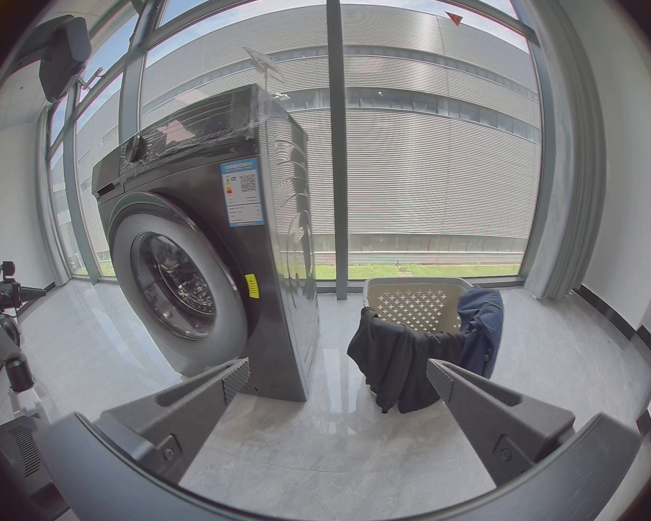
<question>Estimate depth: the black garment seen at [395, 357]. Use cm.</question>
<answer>40.0 centimetres.</answer>
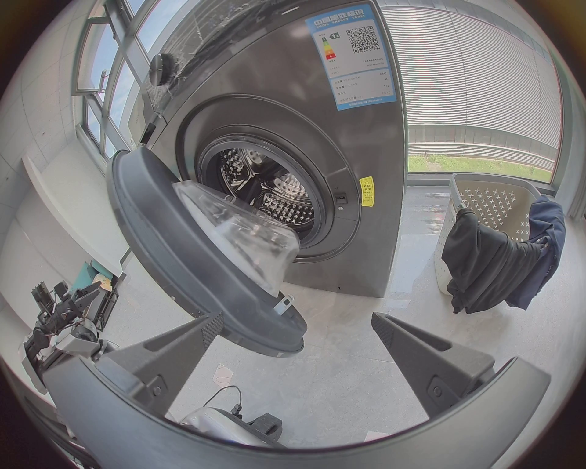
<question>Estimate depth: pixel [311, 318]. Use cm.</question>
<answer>58.5 centimetres.</answer>
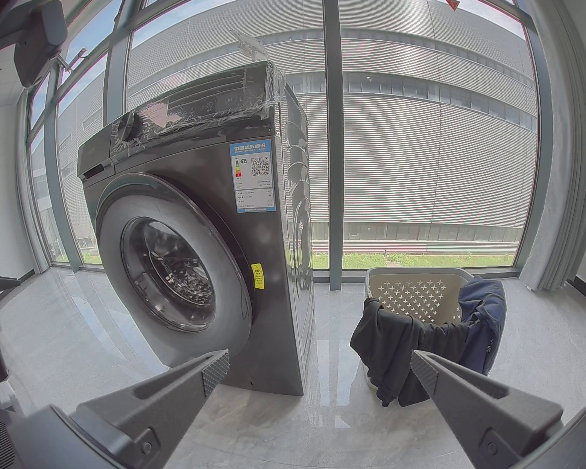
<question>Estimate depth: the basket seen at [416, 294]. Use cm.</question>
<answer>59.6 centimetres.</answer>
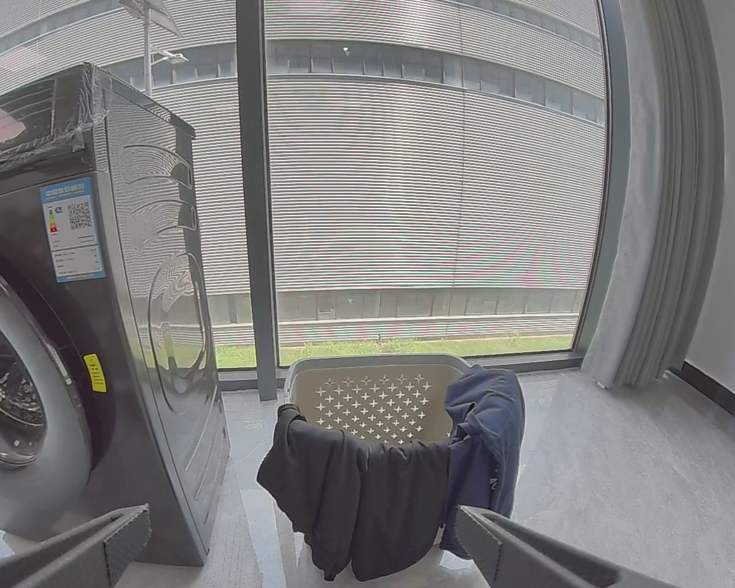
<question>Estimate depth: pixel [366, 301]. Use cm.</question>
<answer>125.3 centimetres.</answer>
